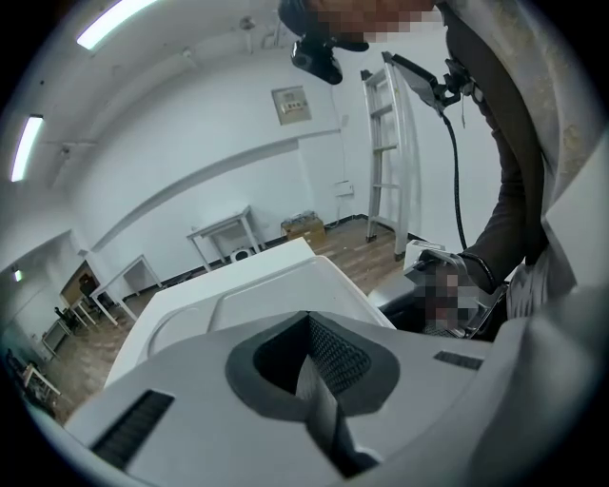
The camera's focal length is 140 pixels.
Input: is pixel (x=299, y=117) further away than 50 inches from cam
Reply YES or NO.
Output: YES
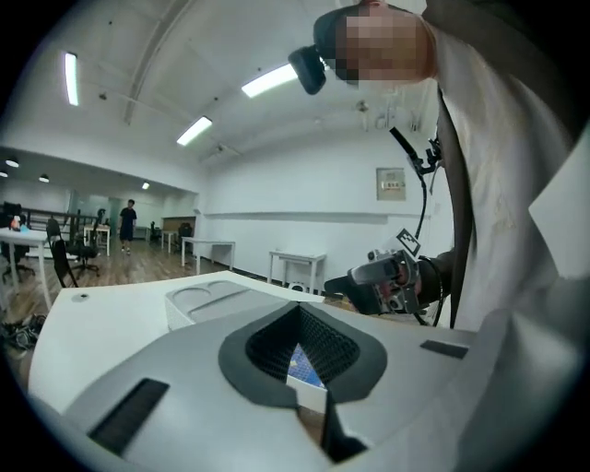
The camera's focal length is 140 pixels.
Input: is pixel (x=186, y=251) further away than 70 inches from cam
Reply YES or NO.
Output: YES
